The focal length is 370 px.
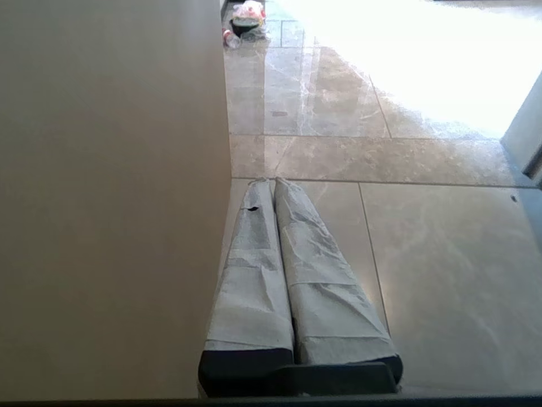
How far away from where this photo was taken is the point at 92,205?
0.247m

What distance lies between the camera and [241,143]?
52.45 inches

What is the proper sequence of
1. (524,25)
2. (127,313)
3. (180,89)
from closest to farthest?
(127,313) < (180,89) < (524,25)

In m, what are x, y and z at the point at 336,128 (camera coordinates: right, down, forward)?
(0.244, -0.284, 1.425)

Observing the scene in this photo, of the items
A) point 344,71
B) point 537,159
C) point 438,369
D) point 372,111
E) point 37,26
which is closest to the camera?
point 37,26

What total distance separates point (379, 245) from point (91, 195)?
0.880m

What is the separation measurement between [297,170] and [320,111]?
1.289ft

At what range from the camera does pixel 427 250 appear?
100.8 centimetres

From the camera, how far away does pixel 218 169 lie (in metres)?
0.879

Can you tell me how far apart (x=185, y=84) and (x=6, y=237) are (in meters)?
0.404

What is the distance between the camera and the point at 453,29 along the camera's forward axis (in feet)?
7.136

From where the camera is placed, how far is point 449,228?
106.8cm

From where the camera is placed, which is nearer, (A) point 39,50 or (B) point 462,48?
(A) point 39,50

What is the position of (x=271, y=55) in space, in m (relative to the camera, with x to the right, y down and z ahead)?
(0.000, -0.752, 1.897)

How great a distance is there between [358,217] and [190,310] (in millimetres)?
638

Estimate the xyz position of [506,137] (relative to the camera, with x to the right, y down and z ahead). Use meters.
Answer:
(0.808, -0.227, 1.345)

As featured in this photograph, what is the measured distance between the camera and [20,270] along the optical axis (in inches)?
6.82

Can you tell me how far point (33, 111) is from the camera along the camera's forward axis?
179 millimetres

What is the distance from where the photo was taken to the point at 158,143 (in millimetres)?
401

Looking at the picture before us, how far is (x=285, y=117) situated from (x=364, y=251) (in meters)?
0.683

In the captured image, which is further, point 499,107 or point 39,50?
point 499,107

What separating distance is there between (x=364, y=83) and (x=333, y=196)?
30.58 inches

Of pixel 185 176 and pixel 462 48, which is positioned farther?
pixel 462 48
